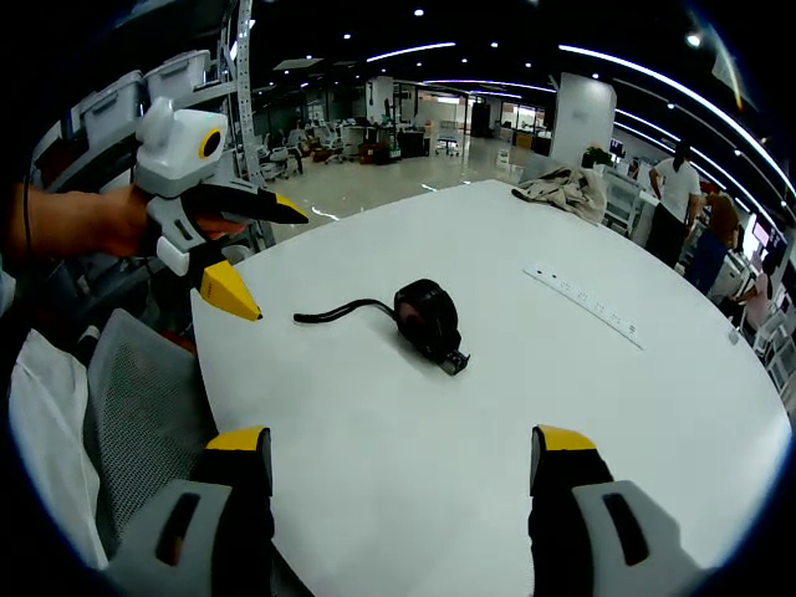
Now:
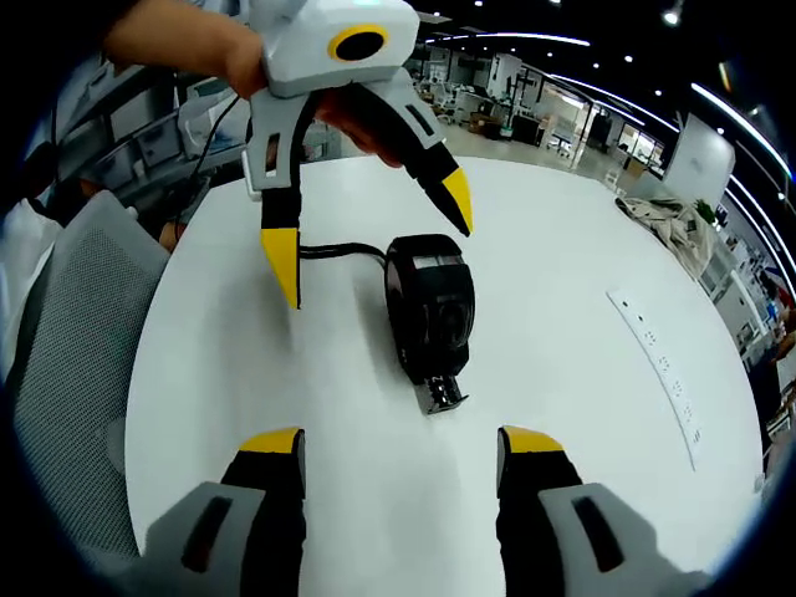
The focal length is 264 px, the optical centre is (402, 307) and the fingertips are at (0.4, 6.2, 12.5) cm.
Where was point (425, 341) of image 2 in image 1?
[440, 334]
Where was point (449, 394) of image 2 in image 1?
[460, 358]
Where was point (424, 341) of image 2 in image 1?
[440, 334]
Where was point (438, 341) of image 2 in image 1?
[446, 332]
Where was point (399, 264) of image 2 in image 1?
[410, 301]
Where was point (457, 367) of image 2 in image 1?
[457, 343]
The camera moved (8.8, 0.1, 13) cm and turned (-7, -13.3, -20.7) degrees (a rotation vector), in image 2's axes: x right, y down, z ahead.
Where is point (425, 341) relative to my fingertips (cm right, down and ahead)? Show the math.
Match in image 1: (440, 334)
Lens distortion: small
Without the rotation = (440, 334) rotated by (7, 13.3, 20.7) degrees = (497, 326)
Parallax in x = 497 - 425 = 72 px
Pixels from centre = 497 - 402 = 95 px
Depth = (focal length * move right - pixels from centre * move ahead) / parallax = (264 * 8.8 - 95 * 13) / 72 = (2323.2 - 1235) / 72 = 1088.2 / 72 = 15.1 cm
Right of the camera = (x - centre x) * depth / focal length = (425 - 402) * 15.1 / 264 = 1.3 cm
Down from the camera = (y - centre y) * depth / focal length = (341 - 307) * 15.1 / 264 = 1.9 cm
From the fingertips = (right, down, depth) - fingertips = (1.3, 1.9, 15.1) - (0.4, 6.2, 12.5) = (0.9, -4.3, 2.6) cm
If I closed now, would that point be between the fingertips? no
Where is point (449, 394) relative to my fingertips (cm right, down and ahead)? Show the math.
Match in image 1: (460, 358)
Lens distortion: small
Without the rotation = (460, 358) rotated by (7, 13.3, 20.7) degrees = (508, 358)
Parallax in x = 508 - 449 = 59 px
Pixels from centre = 508 - 402 = 106 px
Depth = (focal length * move right - pixels from centre * move ahead) / parallax = (264 * 8.8 - 106 * 13) / 59 = (2323.2 - 1378) / 59 = 945.2 / 59 = 16.0 cm
Right of the camera: about 3.0 cm
Down from the camera: about 5.5 cm
From the fingertips = (right, down, depth) - fingertips = (3.0, 5.5, 16.0) - (0.4, 6.2, 12.5) = (2.6, -0.7, 3.5) cm
If I closed now, would that point be between the fingertips? no
